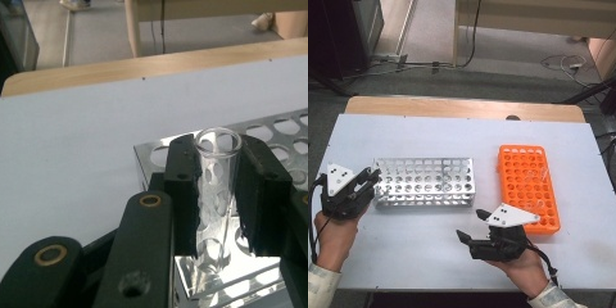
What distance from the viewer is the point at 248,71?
15.52 inches

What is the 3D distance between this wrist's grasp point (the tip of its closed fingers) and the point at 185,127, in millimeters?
206

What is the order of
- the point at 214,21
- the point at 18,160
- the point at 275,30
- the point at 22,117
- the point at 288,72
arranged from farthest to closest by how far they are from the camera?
1. the point at 214,21
2. the point at 275,30
3. the point at 288,72
4. the point at 22,117
5. the point at 18,160

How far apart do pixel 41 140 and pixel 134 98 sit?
120mm

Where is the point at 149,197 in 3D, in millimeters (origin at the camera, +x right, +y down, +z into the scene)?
(-1, 12, 76)

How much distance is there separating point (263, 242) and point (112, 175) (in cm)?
20.4

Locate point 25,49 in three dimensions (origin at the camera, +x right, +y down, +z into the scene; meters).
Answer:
(-0.697, -0.571, 1.601)

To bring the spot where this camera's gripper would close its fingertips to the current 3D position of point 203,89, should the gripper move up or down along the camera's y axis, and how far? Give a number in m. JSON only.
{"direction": "up", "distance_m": 0.088}

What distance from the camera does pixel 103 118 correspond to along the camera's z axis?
1.097 feet

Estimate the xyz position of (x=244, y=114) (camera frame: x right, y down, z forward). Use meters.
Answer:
(0.108, -0.047, 0.324)

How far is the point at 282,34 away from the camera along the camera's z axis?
1925 millimetres

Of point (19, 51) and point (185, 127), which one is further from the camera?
point (19, 51)

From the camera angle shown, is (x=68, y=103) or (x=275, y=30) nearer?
(x=68, y=103)

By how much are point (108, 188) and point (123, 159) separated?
1.45 inches

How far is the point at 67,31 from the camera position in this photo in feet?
7.602

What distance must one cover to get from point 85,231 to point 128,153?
92 millimetres

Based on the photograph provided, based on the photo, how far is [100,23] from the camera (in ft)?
7.912

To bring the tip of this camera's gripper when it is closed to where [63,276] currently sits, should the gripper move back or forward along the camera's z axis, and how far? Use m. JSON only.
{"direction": "back", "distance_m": 0.054}

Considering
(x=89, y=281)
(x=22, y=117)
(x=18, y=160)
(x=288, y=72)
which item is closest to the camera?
(x=89, y=281)

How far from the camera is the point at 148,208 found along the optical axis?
71mm

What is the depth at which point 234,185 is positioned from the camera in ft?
0.334

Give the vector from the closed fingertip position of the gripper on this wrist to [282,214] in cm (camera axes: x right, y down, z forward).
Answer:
(1.4, 1.6, -3.3)

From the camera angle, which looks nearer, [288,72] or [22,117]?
[22,117]

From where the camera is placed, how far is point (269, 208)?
77 millimetres

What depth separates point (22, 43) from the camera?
158.2cm

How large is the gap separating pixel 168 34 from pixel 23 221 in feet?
6.852

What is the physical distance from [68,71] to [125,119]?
0.619 feet
